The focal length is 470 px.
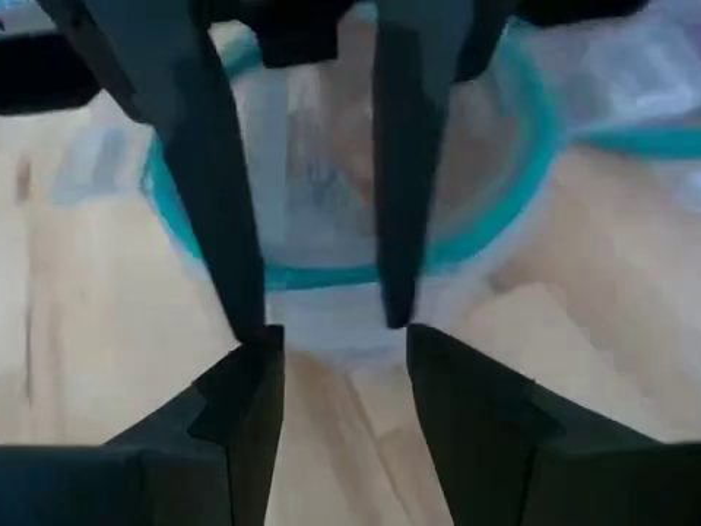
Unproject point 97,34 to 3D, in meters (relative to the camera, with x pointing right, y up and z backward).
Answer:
(-0.051, 0.046, -0.090)

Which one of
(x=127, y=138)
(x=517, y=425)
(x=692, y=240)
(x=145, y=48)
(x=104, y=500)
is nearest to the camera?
(x=104, y=500)

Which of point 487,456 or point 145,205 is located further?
point 145,205

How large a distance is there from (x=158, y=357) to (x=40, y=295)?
8.5 centimetres

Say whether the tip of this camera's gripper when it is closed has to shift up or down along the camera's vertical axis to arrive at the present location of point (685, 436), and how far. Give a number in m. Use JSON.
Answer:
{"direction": "down", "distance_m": 0.039}

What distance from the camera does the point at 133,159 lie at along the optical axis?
0.288 metres

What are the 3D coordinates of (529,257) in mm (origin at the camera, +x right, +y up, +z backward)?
(77, 2, -215)

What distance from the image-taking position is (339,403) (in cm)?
18.4

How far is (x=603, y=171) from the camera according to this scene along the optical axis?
0.788 ft

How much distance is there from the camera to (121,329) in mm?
214

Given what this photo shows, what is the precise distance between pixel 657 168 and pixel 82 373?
0.284 m

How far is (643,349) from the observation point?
185mm

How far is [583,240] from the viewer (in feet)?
0.714

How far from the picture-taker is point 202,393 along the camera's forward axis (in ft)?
0.227

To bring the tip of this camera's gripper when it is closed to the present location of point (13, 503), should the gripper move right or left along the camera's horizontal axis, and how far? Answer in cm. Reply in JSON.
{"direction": "left", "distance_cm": 2.6}

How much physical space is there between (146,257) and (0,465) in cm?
22.2

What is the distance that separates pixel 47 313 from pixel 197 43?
18.8 centimetres

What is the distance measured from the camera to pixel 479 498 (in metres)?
0.076

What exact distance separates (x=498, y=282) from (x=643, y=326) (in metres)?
0.054

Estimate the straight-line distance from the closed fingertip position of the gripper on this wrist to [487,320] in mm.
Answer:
105

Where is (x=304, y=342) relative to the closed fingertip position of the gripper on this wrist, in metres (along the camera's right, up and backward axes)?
(-0.019, -0.014, -0.086)

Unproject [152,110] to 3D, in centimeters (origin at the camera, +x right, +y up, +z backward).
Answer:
(-4.0, 3.1, -9.3)

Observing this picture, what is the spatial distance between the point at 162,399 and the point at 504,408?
16.2 centimetres

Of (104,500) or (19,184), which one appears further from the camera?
(19,184)

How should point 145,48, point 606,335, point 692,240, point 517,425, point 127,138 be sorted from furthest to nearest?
1. point 127,138
2. point 692,240
3. point 606,335
4. point 145,48
5. point 517,425

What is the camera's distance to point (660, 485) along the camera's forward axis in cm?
4.4
